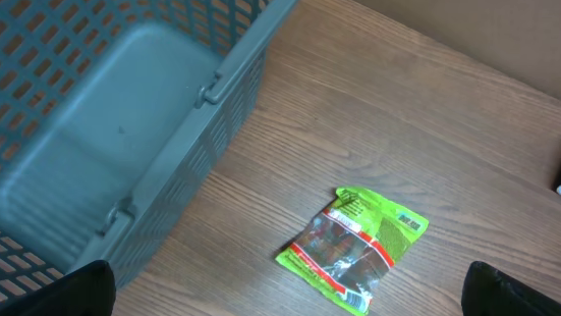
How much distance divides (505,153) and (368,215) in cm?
26.7

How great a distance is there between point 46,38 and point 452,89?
23.15 inches

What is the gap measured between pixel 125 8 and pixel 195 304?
0.43 m

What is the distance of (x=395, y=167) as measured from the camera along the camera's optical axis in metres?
0.51

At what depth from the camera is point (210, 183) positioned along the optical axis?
0.49 meters

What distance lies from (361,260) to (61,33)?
0.48 metres

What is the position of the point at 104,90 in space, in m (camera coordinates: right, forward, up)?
(-0.268, 0.505, 0.103)

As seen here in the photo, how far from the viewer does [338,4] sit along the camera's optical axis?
57.8 cm

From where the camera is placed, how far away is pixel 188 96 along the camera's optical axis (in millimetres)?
508

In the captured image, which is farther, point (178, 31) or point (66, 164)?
point (178, 31)

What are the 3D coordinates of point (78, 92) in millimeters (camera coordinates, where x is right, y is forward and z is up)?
(-301, 495, 98)

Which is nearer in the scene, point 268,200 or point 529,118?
point 268,200

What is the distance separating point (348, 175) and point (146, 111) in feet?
1.05

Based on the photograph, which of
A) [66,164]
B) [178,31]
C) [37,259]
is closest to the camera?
[37,259]

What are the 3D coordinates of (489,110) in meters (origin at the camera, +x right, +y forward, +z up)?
(0.345, 0.540, 0.078)

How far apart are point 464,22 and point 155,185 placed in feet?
1.77

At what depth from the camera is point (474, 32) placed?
1.725 ft

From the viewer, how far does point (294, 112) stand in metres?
0.52

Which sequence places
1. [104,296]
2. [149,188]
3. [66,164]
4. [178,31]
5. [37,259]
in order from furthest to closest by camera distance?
[178,31], [66,164], [37,259], [149,188], [104,296]

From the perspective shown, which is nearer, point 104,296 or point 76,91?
point 104,296

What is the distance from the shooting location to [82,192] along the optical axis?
46.7 cm

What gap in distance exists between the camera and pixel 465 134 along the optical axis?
0.53 meters

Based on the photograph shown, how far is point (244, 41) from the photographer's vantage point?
9.00 inches
